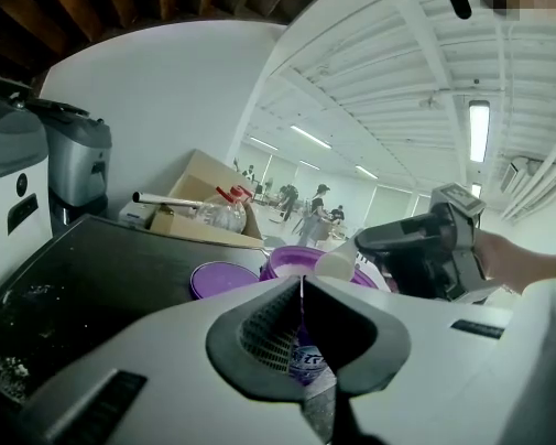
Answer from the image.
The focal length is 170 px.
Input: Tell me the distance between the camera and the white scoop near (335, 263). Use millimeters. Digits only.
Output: 195
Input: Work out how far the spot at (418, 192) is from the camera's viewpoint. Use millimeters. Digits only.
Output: 3472
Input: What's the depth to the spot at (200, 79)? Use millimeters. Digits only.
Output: 936
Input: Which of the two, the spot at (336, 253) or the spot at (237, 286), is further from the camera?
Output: spot at (237, 286)
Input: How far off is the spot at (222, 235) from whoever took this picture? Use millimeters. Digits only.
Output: 744
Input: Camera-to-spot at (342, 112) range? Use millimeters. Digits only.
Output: 2272
